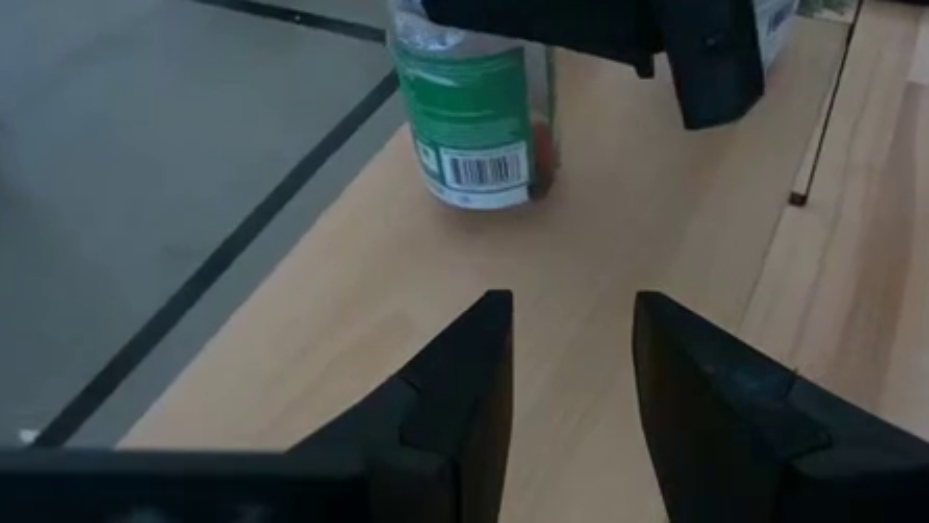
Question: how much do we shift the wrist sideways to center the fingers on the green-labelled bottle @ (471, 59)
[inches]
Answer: left: 1.1 inches

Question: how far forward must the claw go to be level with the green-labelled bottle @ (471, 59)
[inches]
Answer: ~5.7 inches

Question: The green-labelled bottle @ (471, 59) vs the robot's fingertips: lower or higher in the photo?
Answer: higher

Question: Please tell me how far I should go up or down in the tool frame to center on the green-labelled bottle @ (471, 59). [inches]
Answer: up: 0.9 inches

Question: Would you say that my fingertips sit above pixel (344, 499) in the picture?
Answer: yes

